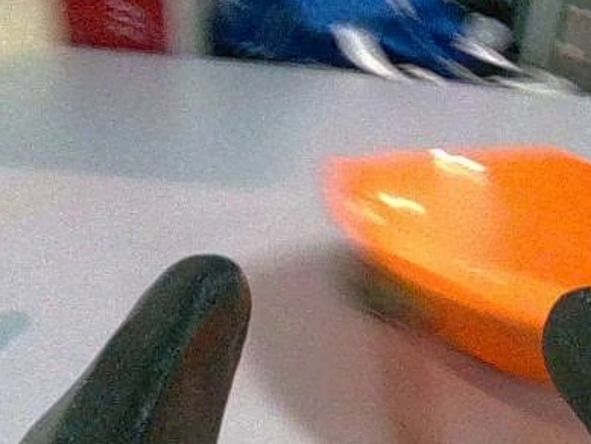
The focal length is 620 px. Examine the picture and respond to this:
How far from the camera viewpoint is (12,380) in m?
0.241

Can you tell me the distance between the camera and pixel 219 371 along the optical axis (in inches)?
3.50

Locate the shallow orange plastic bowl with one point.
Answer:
(544, 251)

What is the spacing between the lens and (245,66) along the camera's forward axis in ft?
2.752

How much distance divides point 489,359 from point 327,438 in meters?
0.082

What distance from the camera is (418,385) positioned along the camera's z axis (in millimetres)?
244

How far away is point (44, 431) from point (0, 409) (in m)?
0.187

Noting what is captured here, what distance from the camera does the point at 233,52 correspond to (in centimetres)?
95.8

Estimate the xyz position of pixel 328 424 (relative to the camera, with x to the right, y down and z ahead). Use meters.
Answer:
(0.012, 0.075, 0.225)

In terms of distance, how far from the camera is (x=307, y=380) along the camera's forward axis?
0.247 meters

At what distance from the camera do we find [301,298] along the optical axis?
301 mm

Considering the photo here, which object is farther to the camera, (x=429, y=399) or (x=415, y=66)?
(x=415, y=66)

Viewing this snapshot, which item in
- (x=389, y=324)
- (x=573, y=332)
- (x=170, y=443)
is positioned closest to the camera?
(x=170, y=443)

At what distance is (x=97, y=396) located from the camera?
0.215 feet

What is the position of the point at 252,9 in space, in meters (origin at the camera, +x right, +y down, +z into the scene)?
(-0.059, -0.305, 0.930)

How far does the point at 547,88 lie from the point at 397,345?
75.4cm

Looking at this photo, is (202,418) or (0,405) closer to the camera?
(202,418)

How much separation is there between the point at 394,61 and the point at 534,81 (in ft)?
0.698
